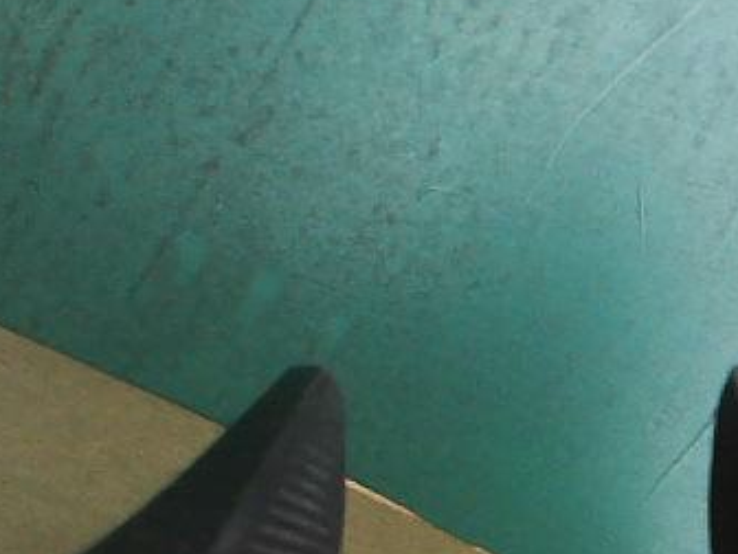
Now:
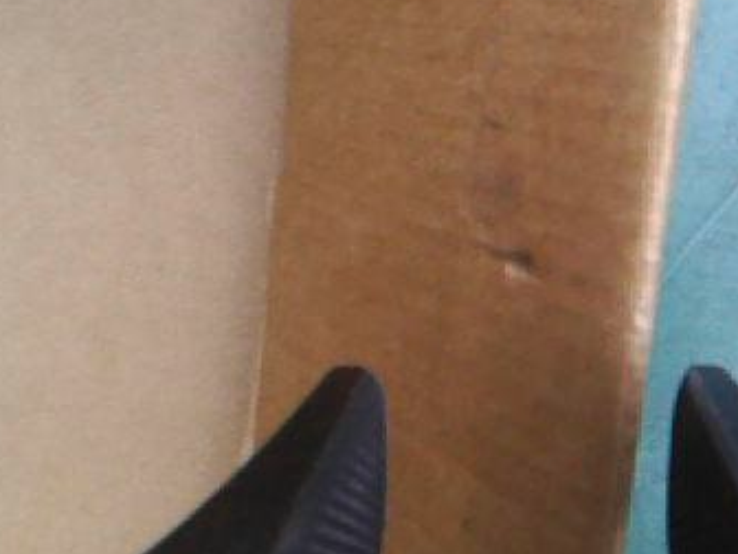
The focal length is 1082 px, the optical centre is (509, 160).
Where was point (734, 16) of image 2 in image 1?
out of view
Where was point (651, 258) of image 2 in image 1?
moved
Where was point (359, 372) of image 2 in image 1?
on the gripper
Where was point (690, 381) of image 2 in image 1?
on the gripper
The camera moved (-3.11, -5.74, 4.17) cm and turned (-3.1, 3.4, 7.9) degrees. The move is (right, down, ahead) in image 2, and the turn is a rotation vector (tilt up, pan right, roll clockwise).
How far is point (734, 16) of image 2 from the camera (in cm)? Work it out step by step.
In image 1: out of view, so can't triangulate
Estimated depth ≈ 23.2 cm
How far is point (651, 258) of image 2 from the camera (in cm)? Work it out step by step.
In image 1: it moved, so can't triangulate
Estimated depth ≈ 12.0 cm
